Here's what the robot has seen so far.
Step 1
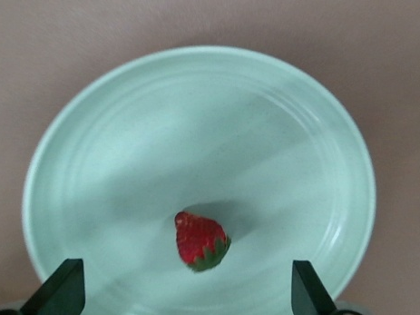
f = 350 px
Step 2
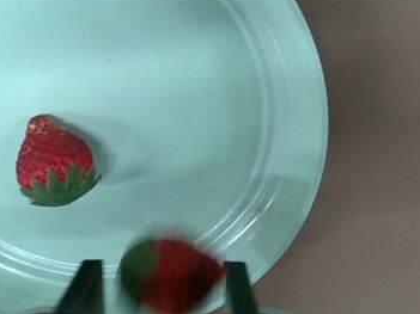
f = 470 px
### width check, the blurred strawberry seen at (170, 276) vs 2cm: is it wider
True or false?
true

